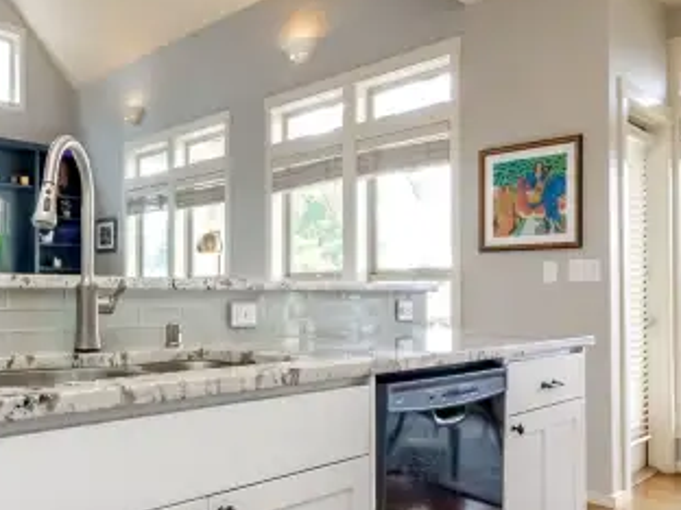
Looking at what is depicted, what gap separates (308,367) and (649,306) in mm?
3817

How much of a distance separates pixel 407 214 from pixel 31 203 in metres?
4.26

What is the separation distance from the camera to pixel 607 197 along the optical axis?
12.6 feet

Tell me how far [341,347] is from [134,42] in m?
5.54

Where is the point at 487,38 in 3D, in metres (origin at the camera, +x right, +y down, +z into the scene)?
(0.83, -1.26, 4.31)

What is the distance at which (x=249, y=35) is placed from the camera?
18.6ft

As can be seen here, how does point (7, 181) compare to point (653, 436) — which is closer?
point (653, 436)

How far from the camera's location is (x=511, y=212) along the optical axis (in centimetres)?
419

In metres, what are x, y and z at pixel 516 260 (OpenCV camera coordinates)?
(0.97, 0.04, 4.19)

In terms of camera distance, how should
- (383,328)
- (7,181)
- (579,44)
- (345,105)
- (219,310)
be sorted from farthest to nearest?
(7,181) > (345,105) > (579,44) > (383,328) > (219,310)

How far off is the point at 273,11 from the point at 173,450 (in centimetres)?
496

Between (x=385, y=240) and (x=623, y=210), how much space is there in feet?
5.04

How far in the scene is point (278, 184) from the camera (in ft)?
17.8

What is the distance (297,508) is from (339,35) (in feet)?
14.0

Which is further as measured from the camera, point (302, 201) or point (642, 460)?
point (302, 201)

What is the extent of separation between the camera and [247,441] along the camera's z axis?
117cm

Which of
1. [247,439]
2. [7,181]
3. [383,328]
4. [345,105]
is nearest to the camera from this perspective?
[247,439]

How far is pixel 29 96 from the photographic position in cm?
707

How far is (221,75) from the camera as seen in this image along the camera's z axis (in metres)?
5.84

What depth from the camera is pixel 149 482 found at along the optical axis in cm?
100

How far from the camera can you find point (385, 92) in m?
4.94

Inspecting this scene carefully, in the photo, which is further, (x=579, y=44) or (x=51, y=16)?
(x=51, y=16)

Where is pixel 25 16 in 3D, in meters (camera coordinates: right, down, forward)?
(-3.35, -2.55, 7.05)
